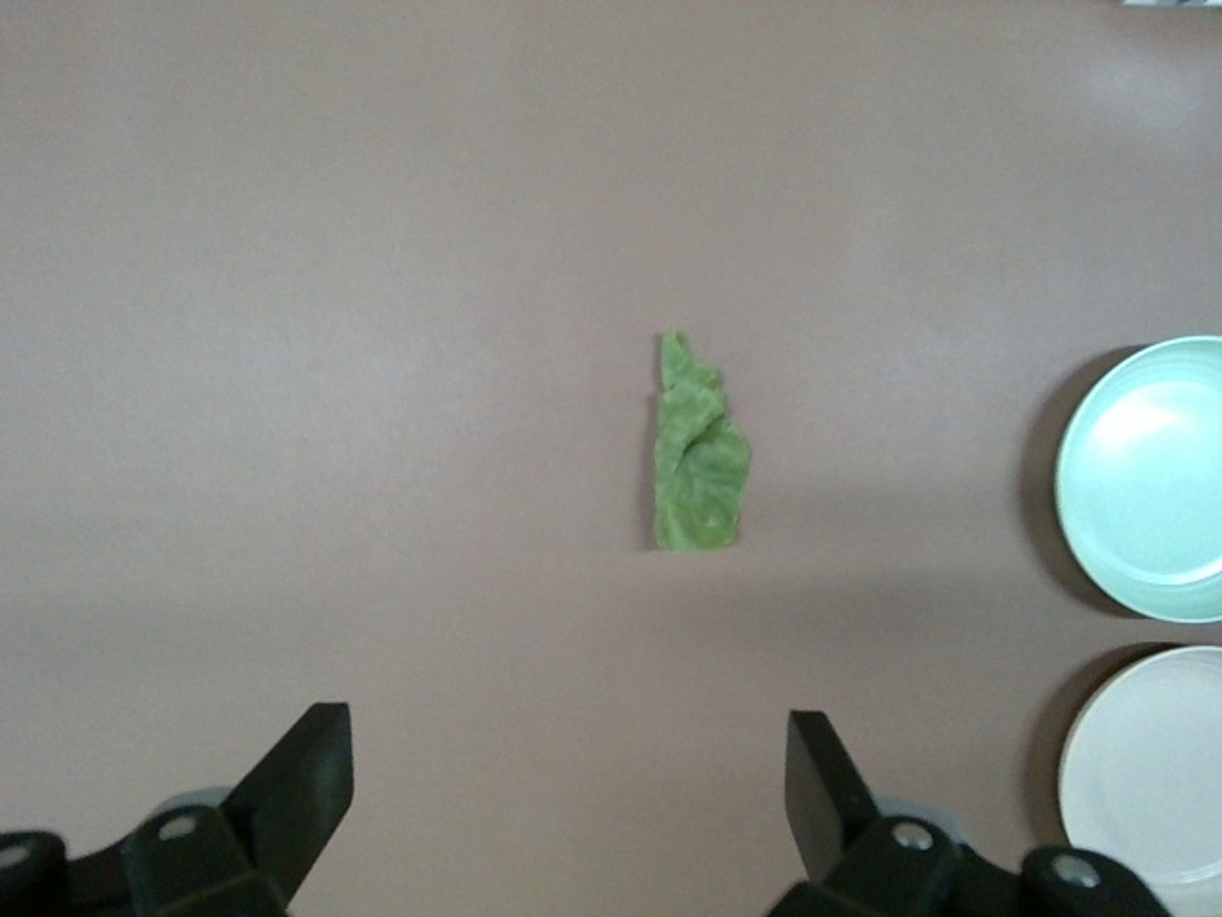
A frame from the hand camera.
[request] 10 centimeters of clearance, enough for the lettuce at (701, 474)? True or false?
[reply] True
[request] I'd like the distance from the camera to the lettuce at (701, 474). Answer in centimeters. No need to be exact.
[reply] About 51 centimeters.
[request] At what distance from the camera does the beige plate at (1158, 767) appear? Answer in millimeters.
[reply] 531 millimeters.
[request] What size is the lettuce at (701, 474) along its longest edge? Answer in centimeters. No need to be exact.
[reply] Around 13 centimeters, longest side.
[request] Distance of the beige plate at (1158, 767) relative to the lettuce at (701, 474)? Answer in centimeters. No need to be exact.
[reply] ~40 centimeters
